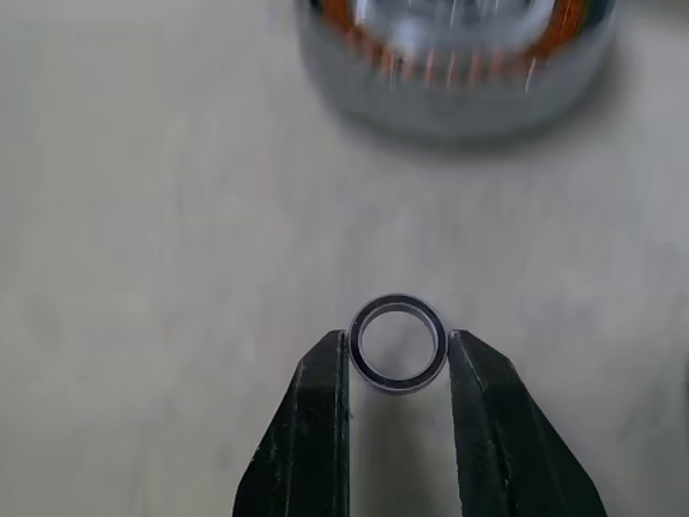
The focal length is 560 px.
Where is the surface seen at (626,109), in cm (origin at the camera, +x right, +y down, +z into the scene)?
(7.4, -3.9, 14.6)

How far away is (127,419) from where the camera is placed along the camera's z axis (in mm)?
114

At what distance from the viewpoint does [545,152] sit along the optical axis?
0.141 m

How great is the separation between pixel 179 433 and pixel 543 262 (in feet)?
0.285

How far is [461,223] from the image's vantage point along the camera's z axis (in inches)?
5.20

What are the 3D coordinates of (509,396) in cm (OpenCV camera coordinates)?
(2.3, 2.0, 7.9)

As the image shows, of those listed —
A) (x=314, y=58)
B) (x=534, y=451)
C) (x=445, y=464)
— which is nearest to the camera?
(x=534, y=451)

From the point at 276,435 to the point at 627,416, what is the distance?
0.070 metres

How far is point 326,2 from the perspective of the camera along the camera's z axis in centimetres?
14.2

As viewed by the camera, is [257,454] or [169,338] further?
[169,338]

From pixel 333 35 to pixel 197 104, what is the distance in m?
0.044

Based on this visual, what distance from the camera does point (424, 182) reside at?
138mm

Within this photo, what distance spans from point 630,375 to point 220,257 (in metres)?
0.092

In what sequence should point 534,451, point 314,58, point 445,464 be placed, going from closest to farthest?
point 534,451 < point 445,464 < point 314,58

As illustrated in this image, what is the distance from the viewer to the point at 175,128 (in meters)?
0.151

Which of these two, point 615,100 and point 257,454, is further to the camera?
point 615,100

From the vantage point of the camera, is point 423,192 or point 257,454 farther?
point 423,192

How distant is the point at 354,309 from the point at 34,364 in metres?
0.072

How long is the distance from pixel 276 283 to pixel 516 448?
0.230 ft

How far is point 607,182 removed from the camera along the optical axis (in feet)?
0.445

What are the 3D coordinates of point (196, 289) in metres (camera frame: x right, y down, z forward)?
(-0.034, 0.007, 0.127)

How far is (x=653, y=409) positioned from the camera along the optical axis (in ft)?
0.345

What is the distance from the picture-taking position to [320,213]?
0.444ft
